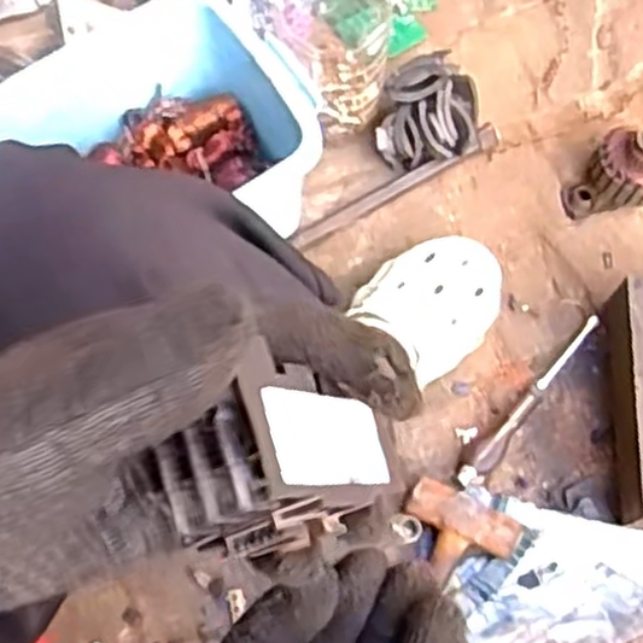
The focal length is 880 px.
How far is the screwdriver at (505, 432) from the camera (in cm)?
78.7
